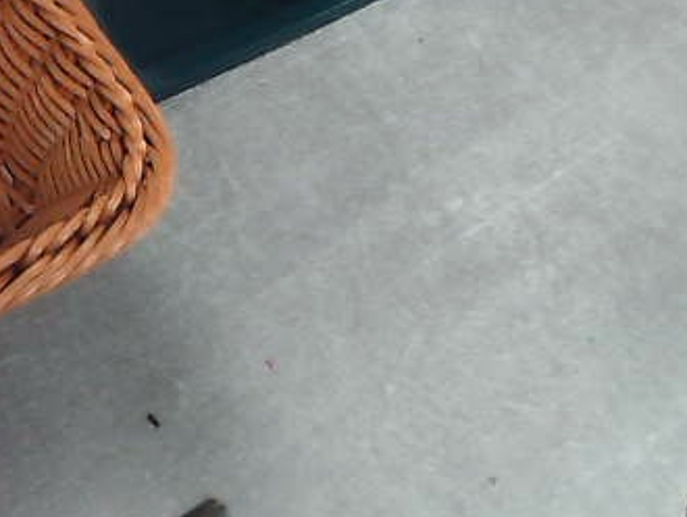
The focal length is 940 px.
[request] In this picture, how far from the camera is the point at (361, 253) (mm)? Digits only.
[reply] 365
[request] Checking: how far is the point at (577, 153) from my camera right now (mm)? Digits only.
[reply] 414
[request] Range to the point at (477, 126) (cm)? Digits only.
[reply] 40.3
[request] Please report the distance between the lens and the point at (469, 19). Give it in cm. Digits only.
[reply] 42.6
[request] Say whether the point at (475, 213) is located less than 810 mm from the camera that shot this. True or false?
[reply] True
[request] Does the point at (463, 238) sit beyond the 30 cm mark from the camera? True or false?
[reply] True
